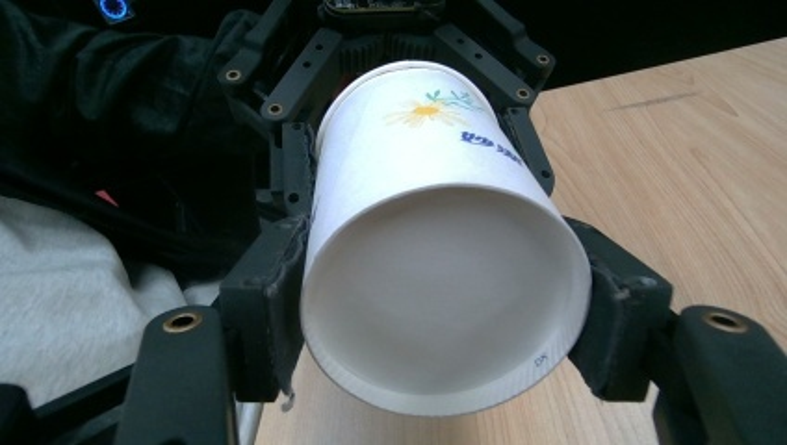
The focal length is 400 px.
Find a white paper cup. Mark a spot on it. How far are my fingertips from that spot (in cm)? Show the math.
Where the fingertips would meet: pixel (423, 252), depth ≈ 11.2 cm
White paper cup: pixel (446, 280), depth ≈ 7.5 cm
Forward = object depth − fingertip depth = 7.5 − 11.2 = -3.7 cm
Right of the fingertips ≈ 0.1 cm
Down from the fingertips ≈ 0.2 cm
Distance = √(forward² + right² + down²) = √((-3.7)² + 0.1² + 0.2²) = 3.7 cm
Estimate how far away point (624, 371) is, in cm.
7.3
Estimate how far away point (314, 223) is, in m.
0.08
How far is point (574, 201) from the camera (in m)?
0.33
